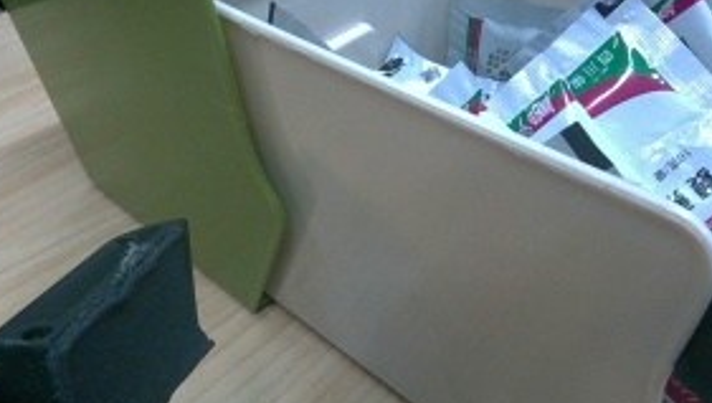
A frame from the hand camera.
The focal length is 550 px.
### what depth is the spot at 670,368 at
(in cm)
The spot at 670,368 sits about 8.3 cm away.

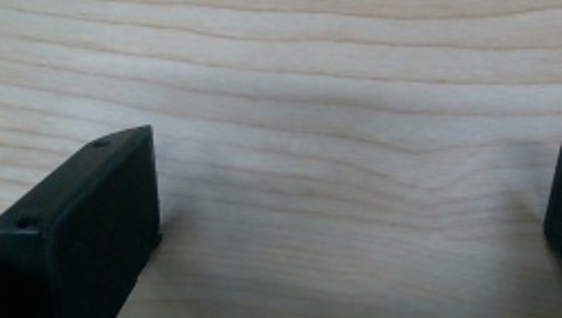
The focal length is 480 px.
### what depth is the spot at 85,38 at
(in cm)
The spot at 85,38 sits about 12.6 cm away.

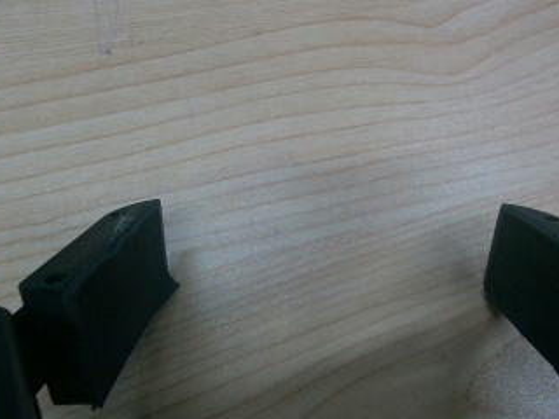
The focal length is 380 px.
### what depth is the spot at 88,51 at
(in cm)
The spot at 88,51 sits about 14.0 cm away.

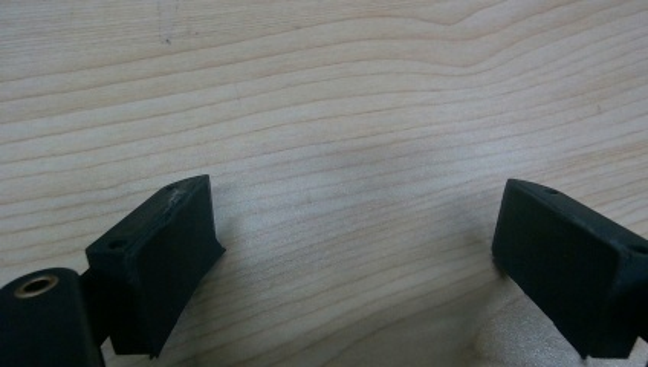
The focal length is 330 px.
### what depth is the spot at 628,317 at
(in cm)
The spot at 628,317 sits about 5.7 cm away.

